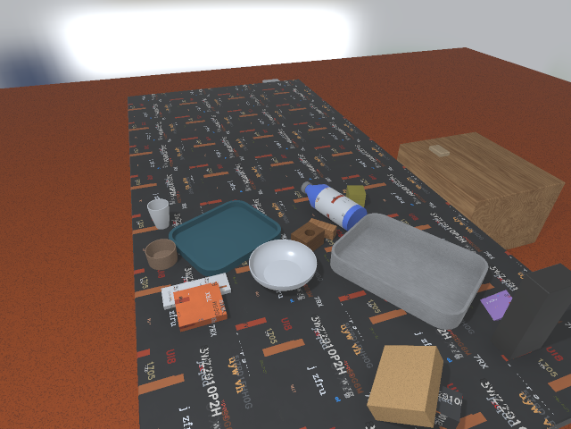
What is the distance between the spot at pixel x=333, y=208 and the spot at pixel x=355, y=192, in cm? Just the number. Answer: 10.4
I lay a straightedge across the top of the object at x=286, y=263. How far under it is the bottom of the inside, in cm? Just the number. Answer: 3.3
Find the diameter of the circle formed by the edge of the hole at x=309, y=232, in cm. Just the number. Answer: 2.2
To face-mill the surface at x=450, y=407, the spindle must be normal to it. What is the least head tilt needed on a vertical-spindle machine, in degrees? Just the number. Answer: 0
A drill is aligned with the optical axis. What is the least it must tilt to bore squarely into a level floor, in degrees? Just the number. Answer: 54
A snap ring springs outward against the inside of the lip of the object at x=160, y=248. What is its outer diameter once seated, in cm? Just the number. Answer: 5.8
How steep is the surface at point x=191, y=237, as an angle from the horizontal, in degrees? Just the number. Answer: 0
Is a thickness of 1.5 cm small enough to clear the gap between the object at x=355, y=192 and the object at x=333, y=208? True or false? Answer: true
